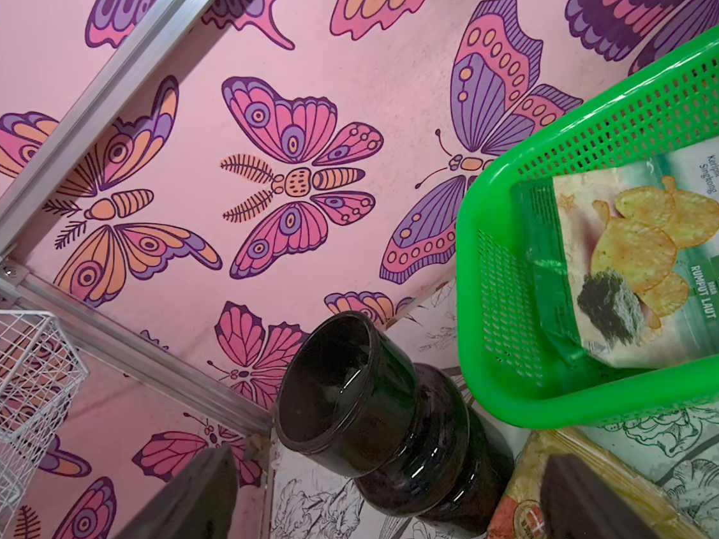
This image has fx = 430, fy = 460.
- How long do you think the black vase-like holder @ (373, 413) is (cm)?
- approximately 18.3 cm
